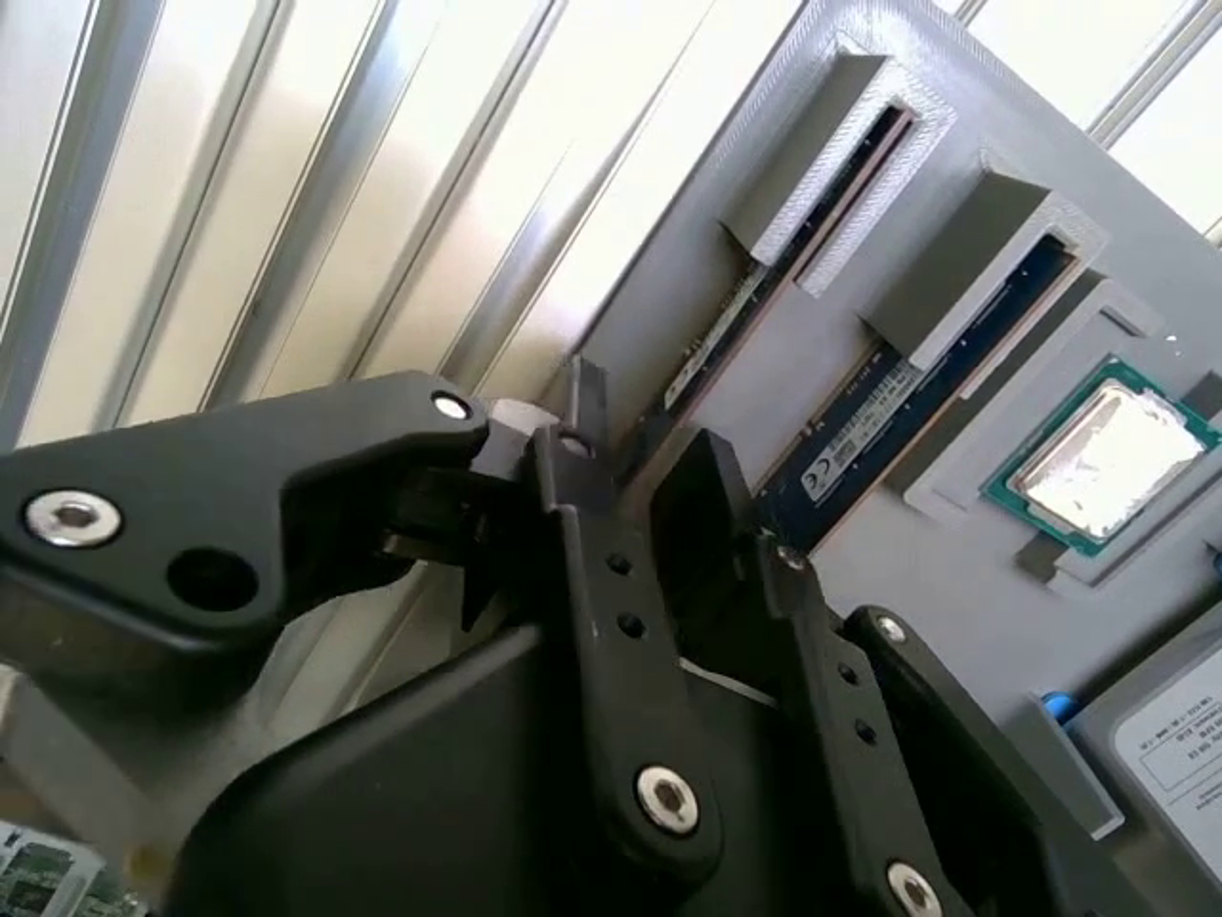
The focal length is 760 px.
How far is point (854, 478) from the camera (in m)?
0.145
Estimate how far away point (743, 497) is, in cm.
13.0
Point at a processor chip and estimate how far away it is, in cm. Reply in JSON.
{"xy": [1117, 440], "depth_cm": 15.6}
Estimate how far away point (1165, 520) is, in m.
0.171
